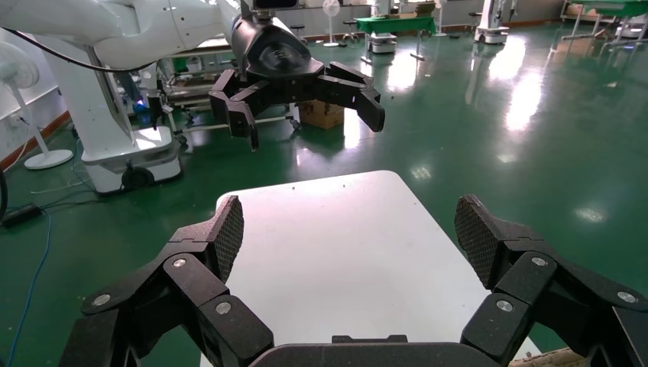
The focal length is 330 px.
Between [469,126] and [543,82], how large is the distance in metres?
2.09

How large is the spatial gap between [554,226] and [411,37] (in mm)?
6848

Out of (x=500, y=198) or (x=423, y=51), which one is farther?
(x=423, y=51)

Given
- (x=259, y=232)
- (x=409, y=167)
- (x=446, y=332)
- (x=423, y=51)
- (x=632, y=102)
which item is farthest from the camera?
(x=423, y=51)

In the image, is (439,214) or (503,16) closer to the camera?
(439,214)

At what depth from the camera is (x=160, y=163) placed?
2488 millimetres

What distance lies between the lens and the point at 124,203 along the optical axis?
91.61 inches

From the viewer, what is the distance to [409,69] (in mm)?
5222

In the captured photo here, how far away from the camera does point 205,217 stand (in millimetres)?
2165

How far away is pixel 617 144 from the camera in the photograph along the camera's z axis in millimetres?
2873

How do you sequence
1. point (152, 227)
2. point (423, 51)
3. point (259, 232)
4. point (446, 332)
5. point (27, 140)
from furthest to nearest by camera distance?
point (423, 51) → point (27, 140) → point (152, 227) → point (259, 232) → point (446, 332)

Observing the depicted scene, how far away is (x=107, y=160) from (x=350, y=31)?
6.42 meters

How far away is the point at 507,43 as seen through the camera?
22.608 feet

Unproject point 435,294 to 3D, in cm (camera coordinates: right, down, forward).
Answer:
(22.5, 22.5, 69.1)

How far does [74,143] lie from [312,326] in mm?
3688

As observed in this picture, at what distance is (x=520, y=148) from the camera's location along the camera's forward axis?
2.86m

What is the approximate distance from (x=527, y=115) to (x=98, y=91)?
3857 mm

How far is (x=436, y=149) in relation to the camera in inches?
113.70

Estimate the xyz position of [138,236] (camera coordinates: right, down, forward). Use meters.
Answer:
(-1.148, 0.304, 2.020)

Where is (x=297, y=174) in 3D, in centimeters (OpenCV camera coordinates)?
(-22.9, -9.4, 260.7)

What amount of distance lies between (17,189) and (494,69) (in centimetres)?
588.4

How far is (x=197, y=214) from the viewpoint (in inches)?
86.61

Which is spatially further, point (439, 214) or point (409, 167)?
point (409, 167)
